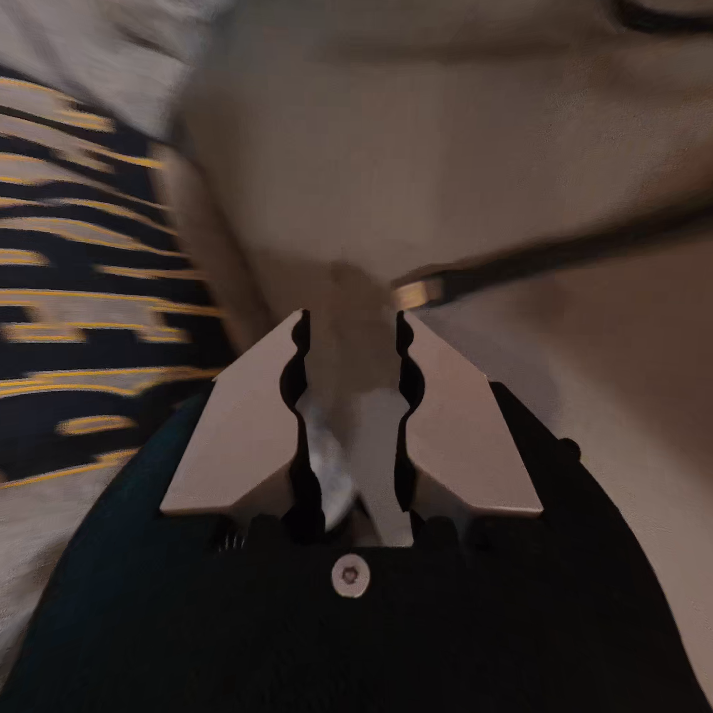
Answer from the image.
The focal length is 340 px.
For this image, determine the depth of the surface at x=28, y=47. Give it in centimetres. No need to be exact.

21 cm.

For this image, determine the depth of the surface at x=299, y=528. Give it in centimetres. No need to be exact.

18 cm.

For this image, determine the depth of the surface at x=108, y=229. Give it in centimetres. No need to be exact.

20 cm.

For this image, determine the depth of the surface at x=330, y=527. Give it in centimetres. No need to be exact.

19 cm.

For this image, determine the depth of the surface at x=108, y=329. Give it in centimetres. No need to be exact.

18 cm.

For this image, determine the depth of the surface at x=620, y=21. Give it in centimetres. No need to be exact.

12 cm.

